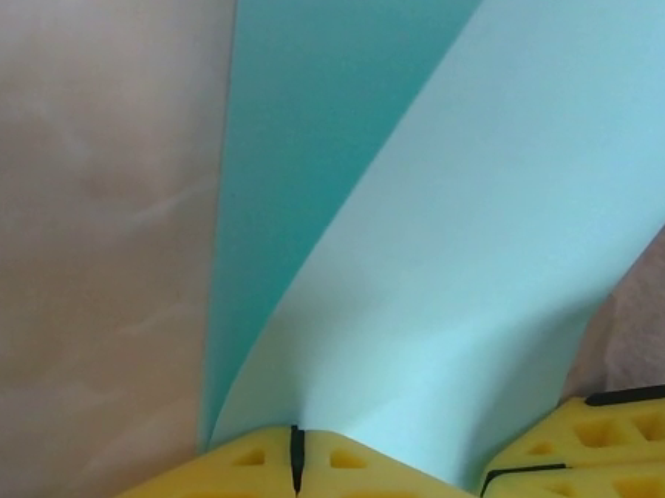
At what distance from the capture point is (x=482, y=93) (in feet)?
0.298

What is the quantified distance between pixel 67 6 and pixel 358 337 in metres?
0.061

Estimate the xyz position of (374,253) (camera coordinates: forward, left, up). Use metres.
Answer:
(0.089, -0.006, -0.001)

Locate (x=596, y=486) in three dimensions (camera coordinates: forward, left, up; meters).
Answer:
(0.116, -0.051, -0.046)

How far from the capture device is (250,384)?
0.085 m

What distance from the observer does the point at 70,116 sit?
0.062 metres

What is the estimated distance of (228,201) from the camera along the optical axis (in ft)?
0.250

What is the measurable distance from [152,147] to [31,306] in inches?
0.91

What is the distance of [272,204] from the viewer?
0.257ft

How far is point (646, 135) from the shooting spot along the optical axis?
0.122 meters

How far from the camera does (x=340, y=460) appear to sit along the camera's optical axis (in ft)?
0.267

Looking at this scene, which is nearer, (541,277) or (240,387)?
(240,387)

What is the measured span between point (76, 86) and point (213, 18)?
18 millimetres

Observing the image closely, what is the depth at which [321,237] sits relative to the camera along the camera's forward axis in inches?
3.27

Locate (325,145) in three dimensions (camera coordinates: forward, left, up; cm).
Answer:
(7.9, 0.1, 1.4)

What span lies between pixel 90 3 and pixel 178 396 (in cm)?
5.1

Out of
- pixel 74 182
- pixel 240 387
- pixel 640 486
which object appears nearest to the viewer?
pixel 74 182

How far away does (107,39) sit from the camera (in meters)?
0.062

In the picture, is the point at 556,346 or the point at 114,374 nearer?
the point at 114,374

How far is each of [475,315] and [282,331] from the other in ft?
0.136

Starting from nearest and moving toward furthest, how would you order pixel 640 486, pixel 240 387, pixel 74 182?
1. pixel 74 182
2. pixel 240 387
3. pixel 640 486

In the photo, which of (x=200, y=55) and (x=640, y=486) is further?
(x=640, y=486)

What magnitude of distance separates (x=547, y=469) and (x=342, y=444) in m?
0.063
